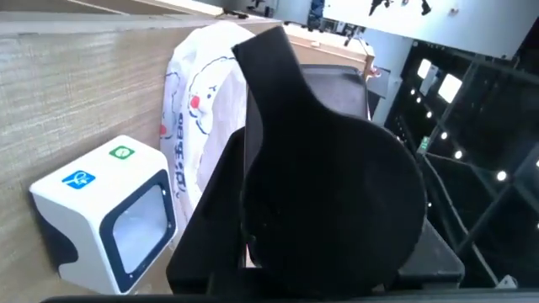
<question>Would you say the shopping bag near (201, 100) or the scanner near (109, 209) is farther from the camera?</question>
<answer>The shopping bag</answer>
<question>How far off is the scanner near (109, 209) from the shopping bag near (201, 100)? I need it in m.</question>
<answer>About 0.143 metres</answer>
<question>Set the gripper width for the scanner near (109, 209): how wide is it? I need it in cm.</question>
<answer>About 9.8 centimetres</answer>
